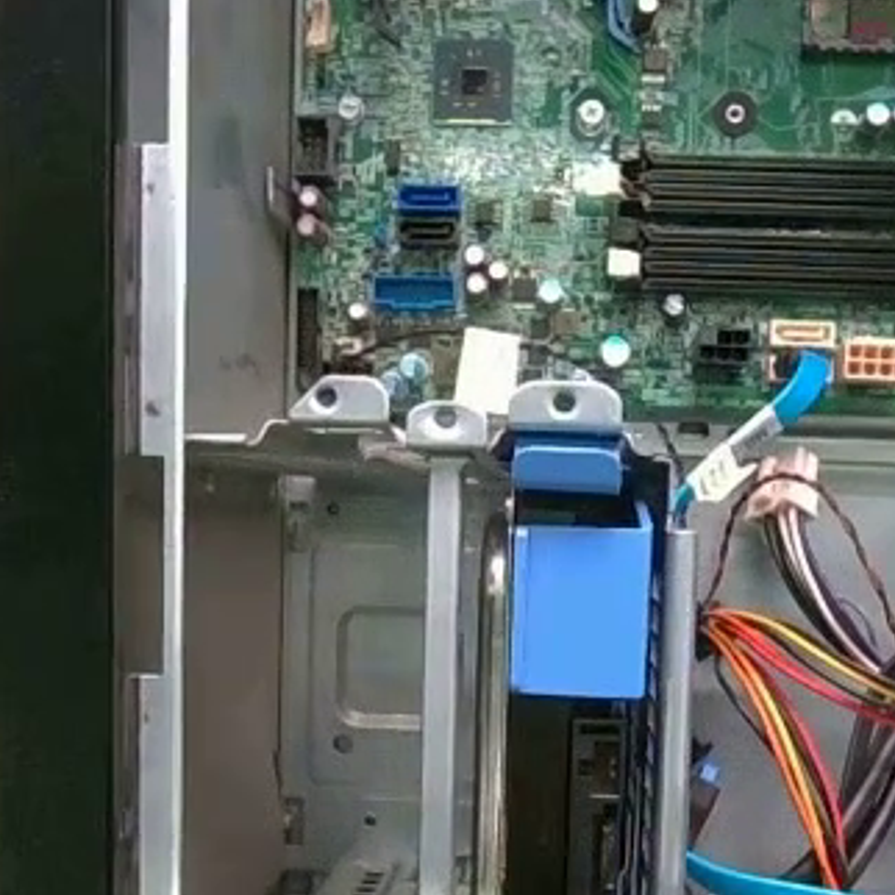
required jaw opening for the small square chip at pixel (471, 68) (centimetres):
2.1
the green motherboard at pixel (571, 132)–the small square chip at pixel (471, 68) distance (centimetres):
3.2
camera depth of the small square chip at pixel (471, 68) (centimetres):
29.5
